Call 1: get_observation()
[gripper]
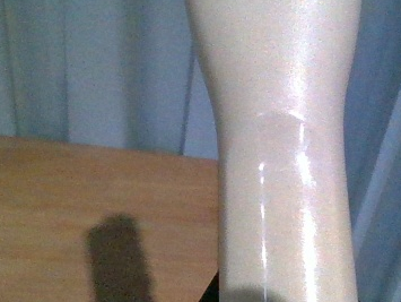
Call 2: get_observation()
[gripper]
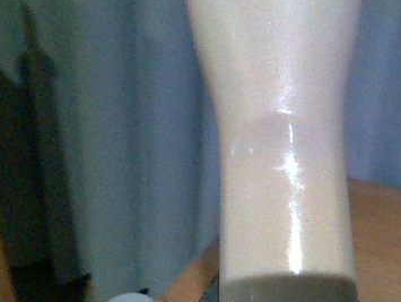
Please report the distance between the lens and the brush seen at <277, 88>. 77 millimeters
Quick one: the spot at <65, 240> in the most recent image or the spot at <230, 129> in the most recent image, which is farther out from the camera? the spot at <65, 240> in the most recent image
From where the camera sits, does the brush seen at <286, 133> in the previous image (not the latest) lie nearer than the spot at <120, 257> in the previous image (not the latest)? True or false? true
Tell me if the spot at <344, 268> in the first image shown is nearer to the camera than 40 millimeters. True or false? false
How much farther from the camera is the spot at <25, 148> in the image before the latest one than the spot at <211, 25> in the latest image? 724 millimeters
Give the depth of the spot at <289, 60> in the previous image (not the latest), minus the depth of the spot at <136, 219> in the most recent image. -789 millimeters
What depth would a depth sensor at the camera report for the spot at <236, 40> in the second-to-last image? 82 millimeters
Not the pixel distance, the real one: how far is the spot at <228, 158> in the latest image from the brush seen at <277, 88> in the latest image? 14 millimeters
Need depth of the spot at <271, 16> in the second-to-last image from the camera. 81 millimeters
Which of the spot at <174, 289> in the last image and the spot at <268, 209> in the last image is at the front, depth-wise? the spot at <268, 209> in the last image
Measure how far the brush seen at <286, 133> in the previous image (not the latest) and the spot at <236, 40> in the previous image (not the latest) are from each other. 20 millimeters
